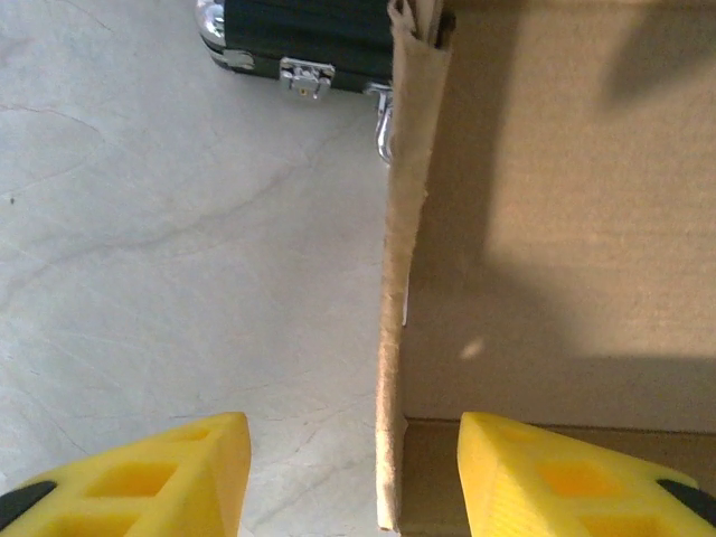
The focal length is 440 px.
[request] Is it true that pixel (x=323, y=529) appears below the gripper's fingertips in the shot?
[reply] yes
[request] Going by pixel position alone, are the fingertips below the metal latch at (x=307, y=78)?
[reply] yes
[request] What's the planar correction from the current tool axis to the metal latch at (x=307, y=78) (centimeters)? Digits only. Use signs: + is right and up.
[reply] (-2.2, 6.2)
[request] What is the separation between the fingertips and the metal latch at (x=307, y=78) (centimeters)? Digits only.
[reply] 17.9
